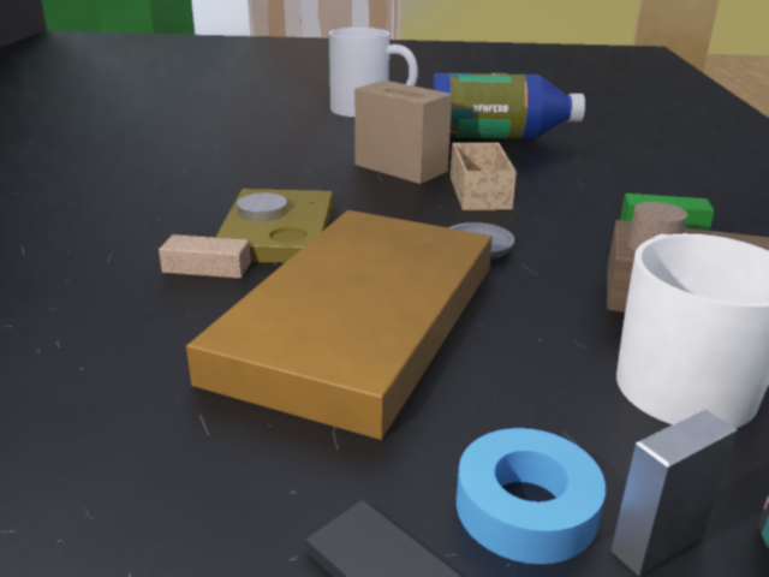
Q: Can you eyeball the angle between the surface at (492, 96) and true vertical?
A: About 33 degrees
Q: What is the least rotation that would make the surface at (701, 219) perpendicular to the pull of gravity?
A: About 90 degrees
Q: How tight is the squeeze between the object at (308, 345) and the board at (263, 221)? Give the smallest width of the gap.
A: About 4 millimetres
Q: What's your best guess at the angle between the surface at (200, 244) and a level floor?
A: About 0 degrees
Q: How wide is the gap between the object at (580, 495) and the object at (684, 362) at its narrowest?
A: About 69 millimetres
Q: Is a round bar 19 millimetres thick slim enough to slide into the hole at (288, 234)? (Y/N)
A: Y
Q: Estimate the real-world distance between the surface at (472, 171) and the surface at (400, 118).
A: About 86 millimetres
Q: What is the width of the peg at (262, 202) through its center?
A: About 39 millimetres
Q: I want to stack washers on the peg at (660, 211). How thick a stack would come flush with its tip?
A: About 25 millimetres
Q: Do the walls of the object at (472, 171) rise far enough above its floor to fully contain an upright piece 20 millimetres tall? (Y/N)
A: Y
